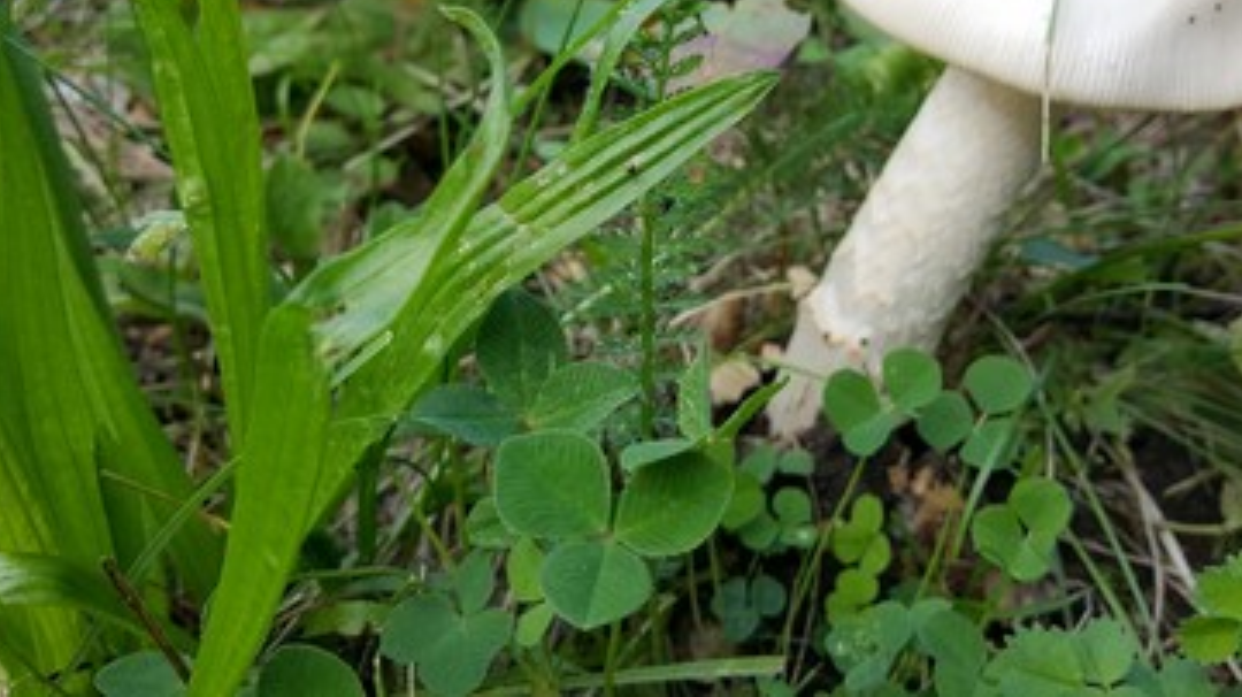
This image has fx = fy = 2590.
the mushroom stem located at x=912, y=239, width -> 23 millimeters
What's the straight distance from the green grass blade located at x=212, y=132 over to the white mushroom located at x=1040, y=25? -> 129 millimeters
